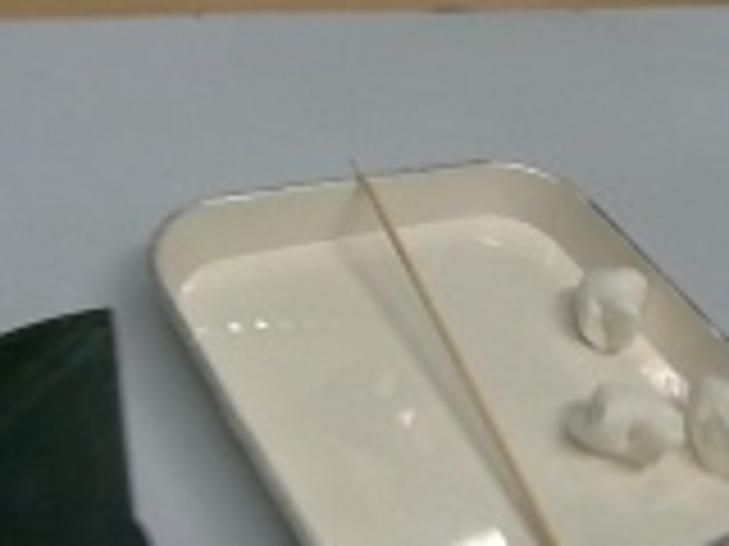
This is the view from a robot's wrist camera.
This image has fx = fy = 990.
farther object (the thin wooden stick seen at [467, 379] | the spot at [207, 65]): spot at [207, 65]
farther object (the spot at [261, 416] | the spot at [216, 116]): spot at [216, 116]
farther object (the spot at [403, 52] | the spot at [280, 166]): spot at [403, 52]
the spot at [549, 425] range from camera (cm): 27.0
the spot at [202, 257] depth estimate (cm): 28.5
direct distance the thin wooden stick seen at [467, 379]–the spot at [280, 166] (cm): 10.5
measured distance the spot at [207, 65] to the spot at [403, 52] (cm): 8.7
